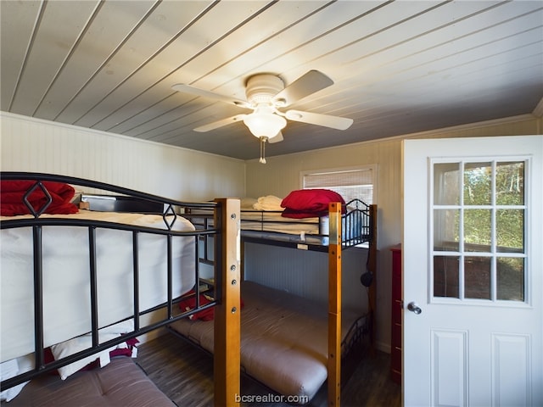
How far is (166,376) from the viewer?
6.99ft

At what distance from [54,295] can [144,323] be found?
251cm

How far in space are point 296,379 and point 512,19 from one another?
82.2 inches

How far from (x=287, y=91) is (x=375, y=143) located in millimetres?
1799

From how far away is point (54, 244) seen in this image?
57cm

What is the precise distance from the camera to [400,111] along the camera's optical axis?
178 cm

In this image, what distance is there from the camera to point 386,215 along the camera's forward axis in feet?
8.11

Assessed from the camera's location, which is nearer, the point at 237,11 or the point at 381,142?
the point at 237,11

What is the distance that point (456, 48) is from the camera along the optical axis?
3.44 feet

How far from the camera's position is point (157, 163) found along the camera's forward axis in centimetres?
275

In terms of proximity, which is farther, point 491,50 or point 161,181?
point 161,181

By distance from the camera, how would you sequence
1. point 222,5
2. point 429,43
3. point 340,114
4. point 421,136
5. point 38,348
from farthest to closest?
point 421,136, point 340,114, point 429,43, point 222,5, point 38,348

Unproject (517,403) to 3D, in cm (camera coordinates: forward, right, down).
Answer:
(142, 150, 122)

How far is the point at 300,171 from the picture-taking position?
10.2ft

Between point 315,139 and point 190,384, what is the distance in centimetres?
260

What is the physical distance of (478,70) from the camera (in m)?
1.22

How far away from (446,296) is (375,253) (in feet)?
3.00

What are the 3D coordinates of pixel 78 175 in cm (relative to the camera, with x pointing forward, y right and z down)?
(224, -186, -27)

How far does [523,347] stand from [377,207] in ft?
4.69

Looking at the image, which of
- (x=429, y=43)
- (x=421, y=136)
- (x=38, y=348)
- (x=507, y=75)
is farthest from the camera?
(x=421, y=136)

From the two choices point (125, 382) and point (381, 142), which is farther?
point (381, 142)

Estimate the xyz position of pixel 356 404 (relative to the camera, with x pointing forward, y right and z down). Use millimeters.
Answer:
(1793, 656, 1550)

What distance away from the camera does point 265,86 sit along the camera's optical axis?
1289 millimetres
